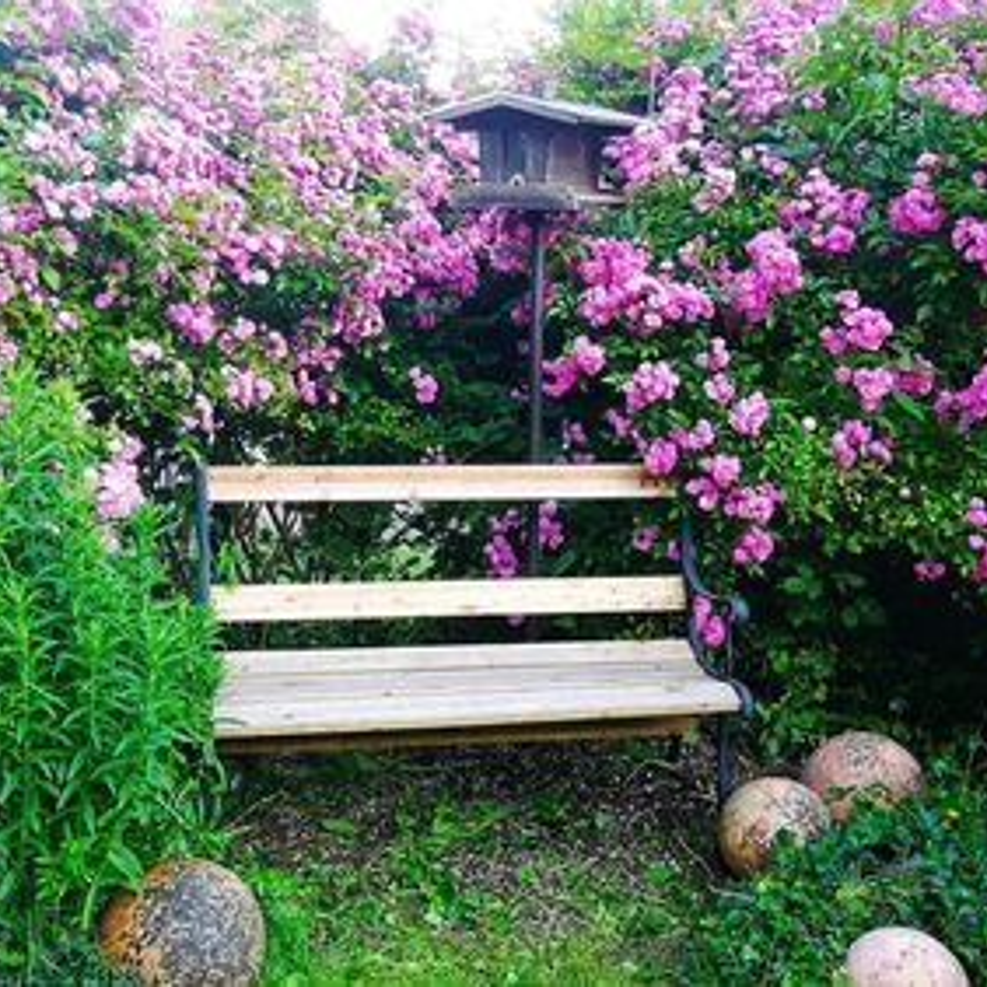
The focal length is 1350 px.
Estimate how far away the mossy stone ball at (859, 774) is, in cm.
379.5
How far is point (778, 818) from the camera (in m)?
3.542
